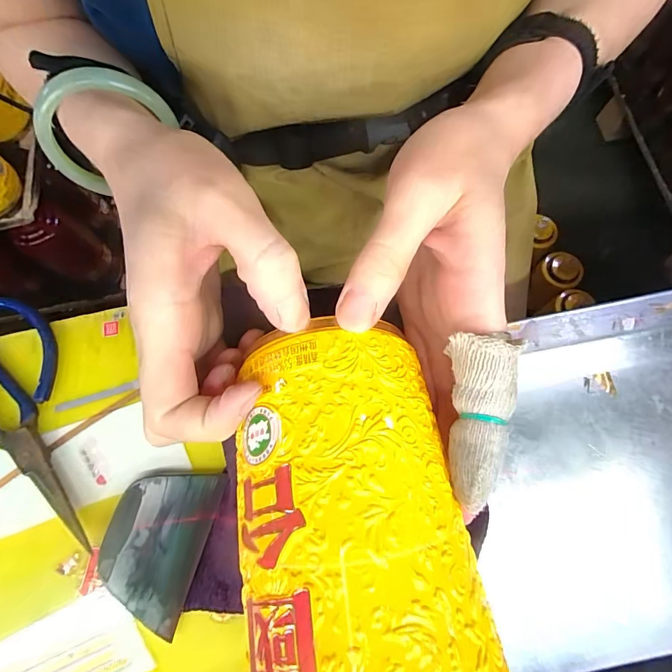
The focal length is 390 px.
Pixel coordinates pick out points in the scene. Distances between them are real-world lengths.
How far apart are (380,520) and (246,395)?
0.063 m

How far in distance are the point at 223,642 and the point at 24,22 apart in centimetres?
39.4

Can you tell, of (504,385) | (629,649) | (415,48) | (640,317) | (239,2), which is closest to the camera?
(504,385)

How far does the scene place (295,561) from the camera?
0.120 m

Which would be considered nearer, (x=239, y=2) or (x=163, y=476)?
(x=239, y=2)

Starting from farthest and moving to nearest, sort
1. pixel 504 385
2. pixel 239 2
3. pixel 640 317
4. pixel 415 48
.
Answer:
pixel 640 317 → pixel 415 48 → pixel 239 2 → pixel 504 385

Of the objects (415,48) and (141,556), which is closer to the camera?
(415,48)

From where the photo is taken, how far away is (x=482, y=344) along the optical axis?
140 mm

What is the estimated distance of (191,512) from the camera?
0.229 meters

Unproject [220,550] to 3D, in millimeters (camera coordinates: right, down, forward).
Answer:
(-68, 125, 227)

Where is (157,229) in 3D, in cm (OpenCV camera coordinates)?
(-6.6, -4.0, 14.4)

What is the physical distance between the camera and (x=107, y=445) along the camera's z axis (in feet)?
0.797

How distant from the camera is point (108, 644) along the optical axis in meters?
0.222

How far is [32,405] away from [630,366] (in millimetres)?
387

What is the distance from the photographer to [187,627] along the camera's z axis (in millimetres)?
222

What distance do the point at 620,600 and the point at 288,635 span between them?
0.216m

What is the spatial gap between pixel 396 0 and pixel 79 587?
0.342 meters

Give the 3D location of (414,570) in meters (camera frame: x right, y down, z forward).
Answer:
(0.024, 0.071, 0.118)

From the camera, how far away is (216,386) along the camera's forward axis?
163 mm

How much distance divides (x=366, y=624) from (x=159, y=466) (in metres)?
0.176

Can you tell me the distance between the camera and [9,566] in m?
0.231

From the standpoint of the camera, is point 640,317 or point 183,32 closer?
point 183,32

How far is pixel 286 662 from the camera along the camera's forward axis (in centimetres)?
11.1
